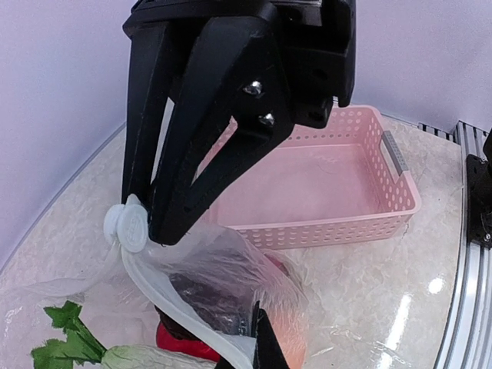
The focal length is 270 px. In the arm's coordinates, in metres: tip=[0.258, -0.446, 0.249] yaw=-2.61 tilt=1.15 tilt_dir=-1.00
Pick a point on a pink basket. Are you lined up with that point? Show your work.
Pink basket: at (327, 187)
Where the gripper would land if lowered straight down: (269, 355)
Offset right in the image ≈ 0.103 m
Offset up in the image ≈ 0.239 m
Image right, in the arm's axes = (cos(yaw), sin(yaw)) = (cos(-2.61), sin(-2.61)) = (-0.862, -0.507)
Image up, in the arm's axes = (-sin(yaw), cos(yaw)) = (0.507, -0.862)
Move = offset right · image right + offset up · image up = 0.103 · (-0.862, -0.507) + 0.239 · (0.507, -0.862) = (0.032, -0.258) m
Target = tip + move = (0.258, -0.446) + (0.032, -0.258) = (0.290, -0.704) m
Length of the move = √(0.032² + (-0.258)²) = 0.260 m
Lined up (within 0.02 m)? 0.260 ≥ 0.02, so no
